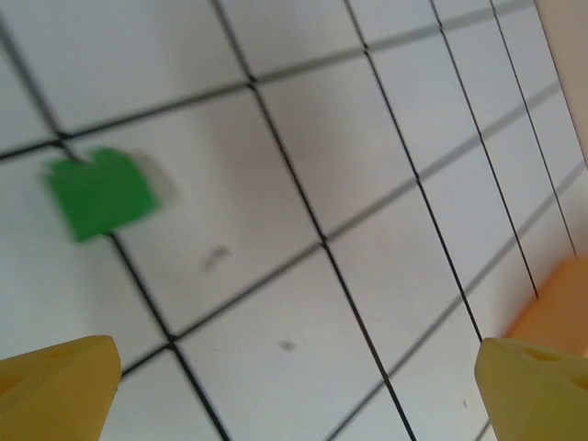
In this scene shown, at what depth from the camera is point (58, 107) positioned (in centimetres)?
15.1

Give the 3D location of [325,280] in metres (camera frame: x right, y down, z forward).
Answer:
(0.020, 0.034, 0.215)

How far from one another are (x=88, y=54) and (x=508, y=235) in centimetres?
34.3

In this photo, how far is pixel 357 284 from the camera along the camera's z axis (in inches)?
8.95

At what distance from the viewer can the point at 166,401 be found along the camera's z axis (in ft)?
0.530

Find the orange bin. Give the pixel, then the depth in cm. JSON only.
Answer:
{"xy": [560, 308], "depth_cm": 30.1}

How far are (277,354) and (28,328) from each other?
112 millimetres

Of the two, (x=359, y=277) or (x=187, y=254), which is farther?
(x=359, y=277)

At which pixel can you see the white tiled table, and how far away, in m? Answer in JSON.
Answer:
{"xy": [367, 138], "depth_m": 0.245}

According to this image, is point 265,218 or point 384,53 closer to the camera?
point 265,218

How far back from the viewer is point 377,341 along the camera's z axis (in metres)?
0.231

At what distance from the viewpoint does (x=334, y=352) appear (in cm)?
21.3

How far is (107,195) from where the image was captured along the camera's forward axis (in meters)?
0.137

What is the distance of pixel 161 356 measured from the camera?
0.533 feet

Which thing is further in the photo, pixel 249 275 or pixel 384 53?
pixel 384 53

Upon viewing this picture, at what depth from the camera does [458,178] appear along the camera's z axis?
296mm

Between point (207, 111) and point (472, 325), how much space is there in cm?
25.3

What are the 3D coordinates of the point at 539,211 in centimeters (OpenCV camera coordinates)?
(24.9, -1.1, 36.3)

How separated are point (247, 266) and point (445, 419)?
19.0 centimetres
